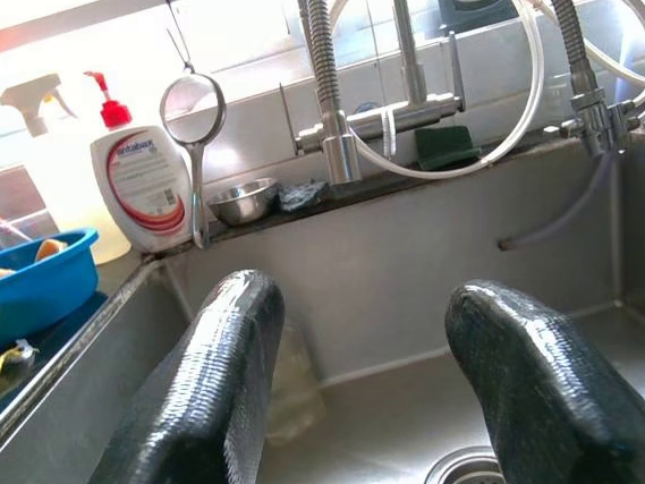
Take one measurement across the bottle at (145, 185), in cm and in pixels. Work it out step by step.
True size: about 16.6 cm
Edges: (114, 100), (168, 248)
Apparent size = sqrt((168 - 114)^2 + (248 - 100)^2) = 158 px
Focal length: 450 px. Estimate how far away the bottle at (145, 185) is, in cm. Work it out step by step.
Distance = focal length * true size / apparent size = 450 * 16.6 / 158 = 47.3 cm
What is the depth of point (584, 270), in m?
0.560
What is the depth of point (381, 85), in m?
0.516
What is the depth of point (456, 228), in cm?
52.9
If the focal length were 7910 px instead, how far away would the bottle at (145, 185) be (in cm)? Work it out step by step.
Distance = focal length * true size / apparent size = 7910 * 16.6 / 158 = 831.1 cm
